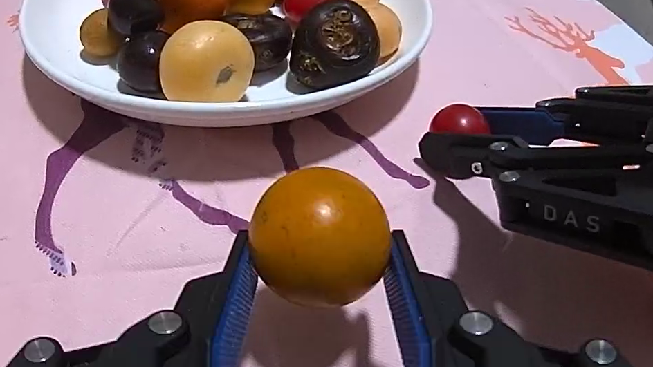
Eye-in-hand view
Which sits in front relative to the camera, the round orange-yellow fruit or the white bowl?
The round orange-yellow fruit
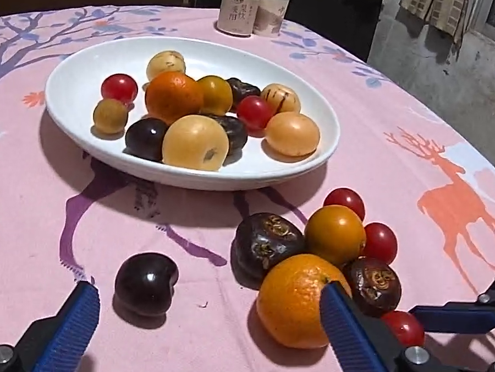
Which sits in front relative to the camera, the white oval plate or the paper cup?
The white oval plate
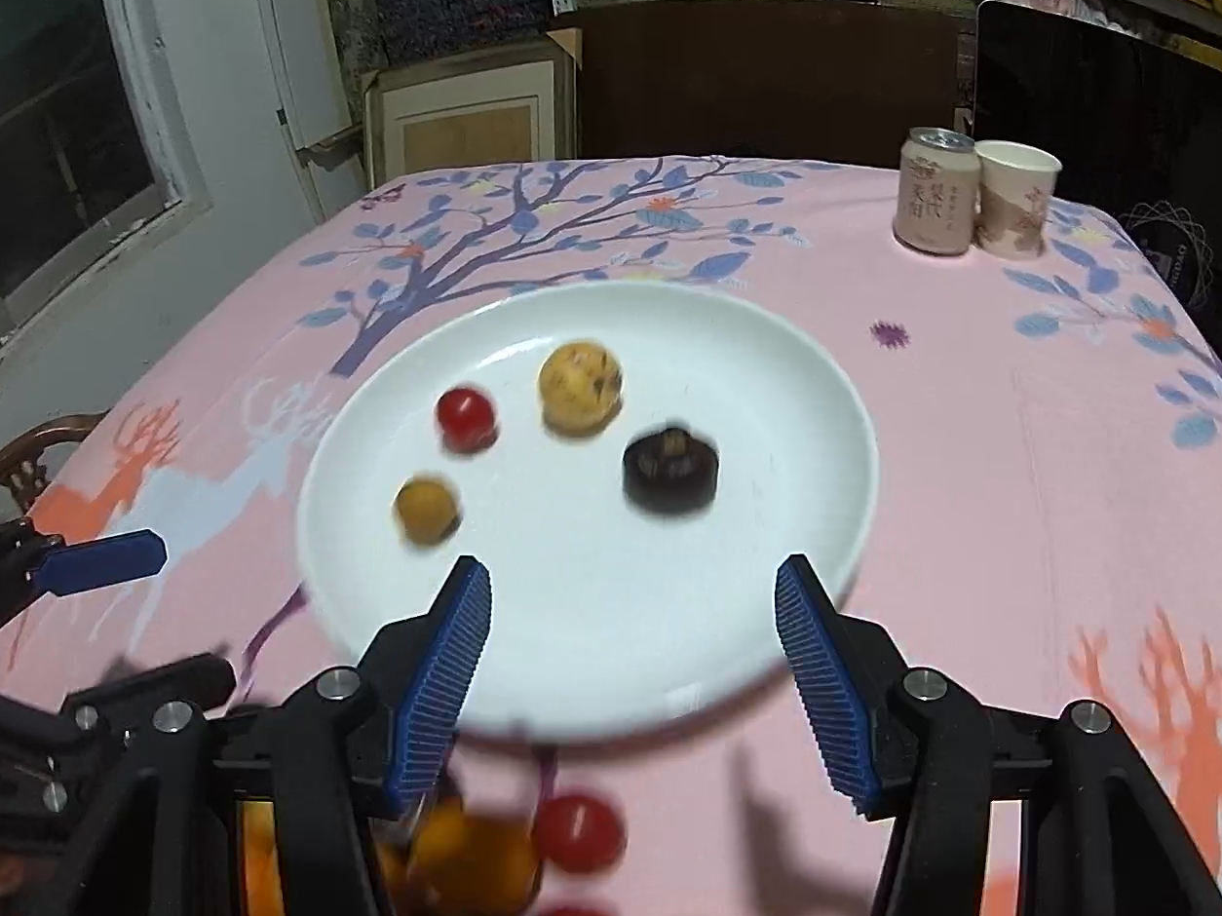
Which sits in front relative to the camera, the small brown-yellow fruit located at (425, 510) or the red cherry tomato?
The small brown-yellow fruit
